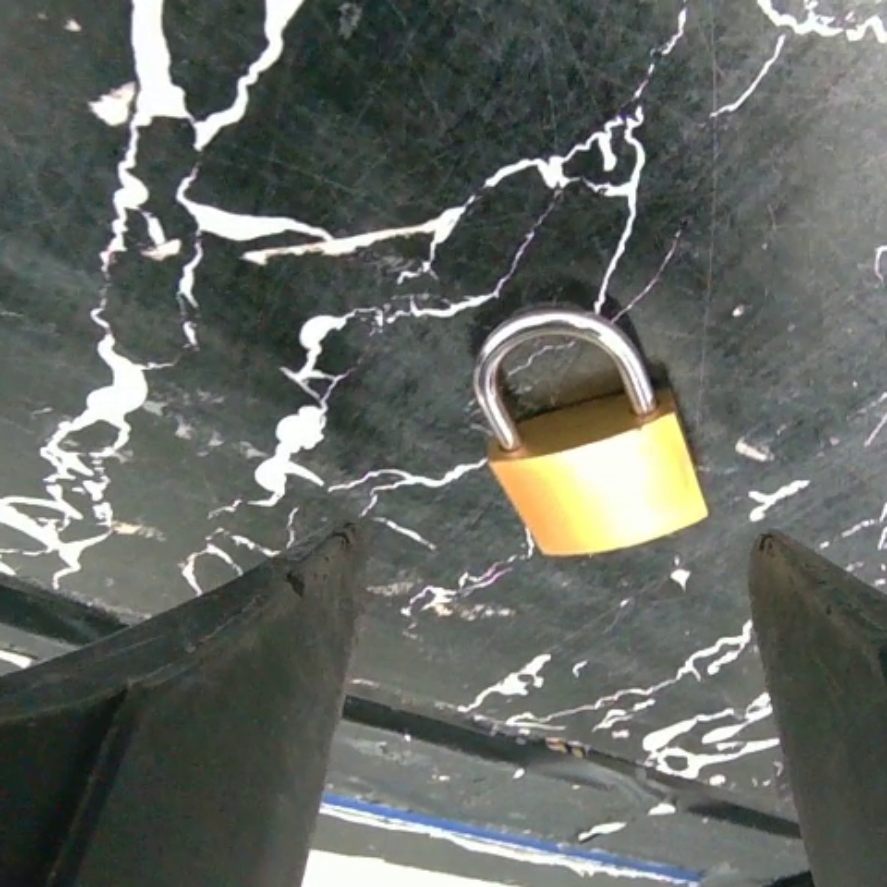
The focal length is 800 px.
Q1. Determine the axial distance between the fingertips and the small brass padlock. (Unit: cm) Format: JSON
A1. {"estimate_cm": 1.1}

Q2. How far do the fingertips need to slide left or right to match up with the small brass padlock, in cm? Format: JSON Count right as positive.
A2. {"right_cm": 0.8}

